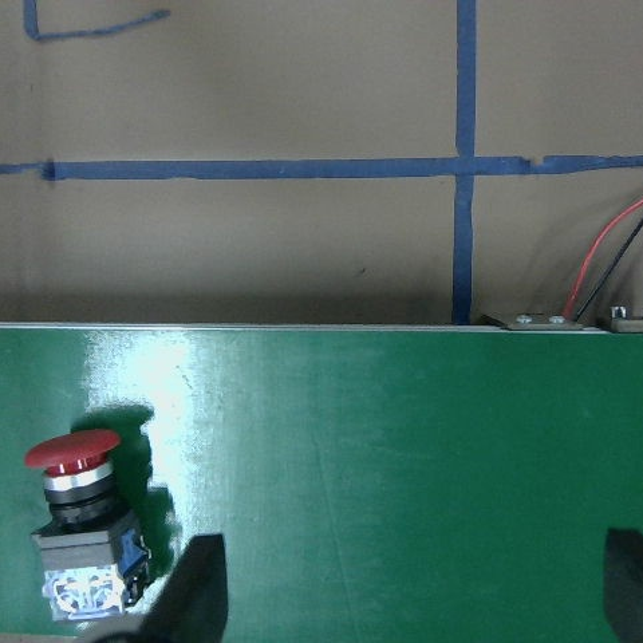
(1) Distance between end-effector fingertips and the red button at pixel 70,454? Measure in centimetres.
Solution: 18
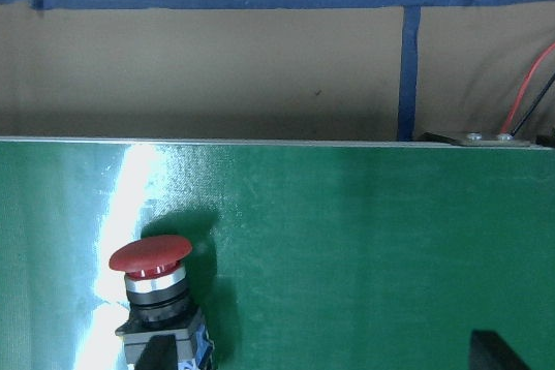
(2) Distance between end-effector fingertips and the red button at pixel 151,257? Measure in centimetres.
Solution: 10
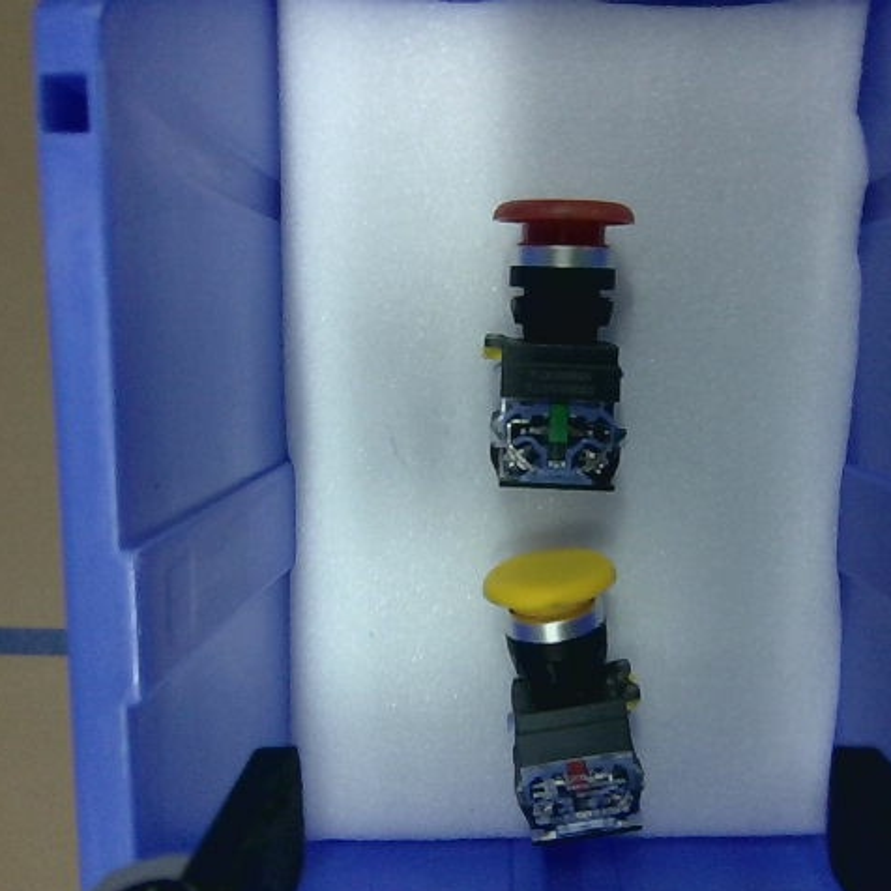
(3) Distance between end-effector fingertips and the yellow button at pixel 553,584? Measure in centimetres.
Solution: 9
